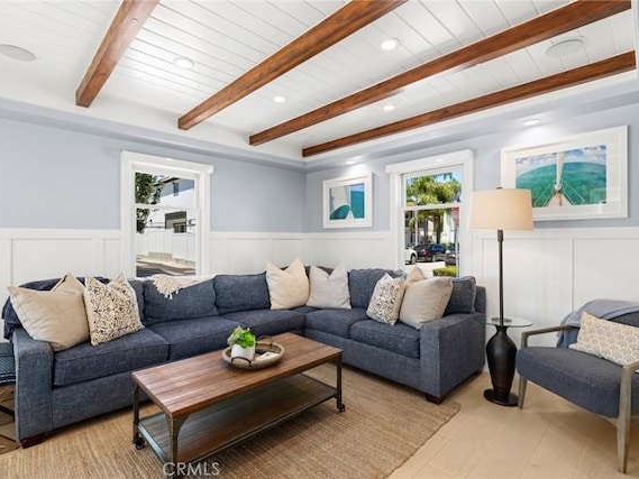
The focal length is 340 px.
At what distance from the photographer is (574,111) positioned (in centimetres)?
281

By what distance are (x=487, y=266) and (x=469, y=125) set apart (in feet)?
4.58

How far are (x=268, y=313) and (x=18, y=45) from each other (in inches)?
115

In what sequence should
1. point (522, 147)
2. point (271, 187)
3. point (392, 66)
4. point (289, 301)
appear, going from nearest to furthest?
point (392, 66), point (522, 147), point (289, 301), point (271, 187)

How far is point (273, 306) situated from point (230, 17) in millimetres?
2748

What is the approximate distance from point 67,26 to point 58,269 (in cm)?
205

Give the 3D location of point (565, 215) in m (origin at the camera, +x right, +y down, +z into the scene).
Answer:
(2.11, -0.20, 2.97)

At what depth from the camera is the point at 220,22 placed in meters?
2.03

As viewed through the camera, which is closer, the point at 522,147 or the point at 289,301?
the point at 522,147

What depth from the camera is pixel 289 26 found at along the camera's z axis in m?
2.07

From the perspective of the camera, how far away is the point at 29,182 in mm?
2863

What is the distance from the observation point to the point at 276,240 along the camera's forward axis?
15.8 feet

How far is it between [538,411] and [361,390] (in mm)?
1317

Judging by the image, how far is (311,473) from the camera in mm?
1852

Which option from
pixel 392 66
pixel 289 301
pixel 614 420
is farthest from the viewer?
pixel 289 301

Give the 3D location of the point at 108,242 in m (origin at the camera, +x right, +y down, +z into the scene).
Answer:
(-2.12, 0.03, 3.30)

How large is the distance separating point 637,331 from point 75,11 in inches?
155

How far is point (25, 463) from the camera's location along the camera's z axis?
1857 millimetres

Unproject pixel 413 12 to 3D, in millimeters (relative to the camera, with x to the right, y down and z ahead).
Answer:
(536, -1295, 1943)

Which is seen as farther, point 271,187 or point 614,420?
point 271,187

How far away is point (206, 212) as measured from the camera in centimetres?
405

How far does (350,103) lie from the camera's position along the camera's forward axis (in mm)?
3014

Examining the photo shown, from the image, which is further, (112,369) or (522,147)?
(522,147)
